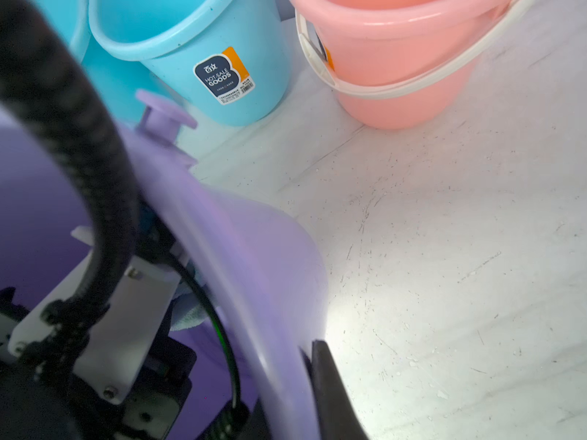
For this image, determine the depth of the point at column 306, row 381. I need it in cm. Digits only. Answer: 7
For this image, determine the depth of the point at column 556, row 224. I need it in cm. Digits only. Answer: 25
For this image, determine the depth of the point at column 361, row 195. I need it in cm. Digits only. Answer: 32
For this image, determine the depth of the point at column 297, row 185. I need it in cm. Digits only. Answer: 36
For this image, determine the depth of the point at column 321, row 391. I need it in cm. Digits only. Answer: 7
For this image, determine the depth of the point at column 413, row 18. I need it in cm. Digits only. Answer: 17
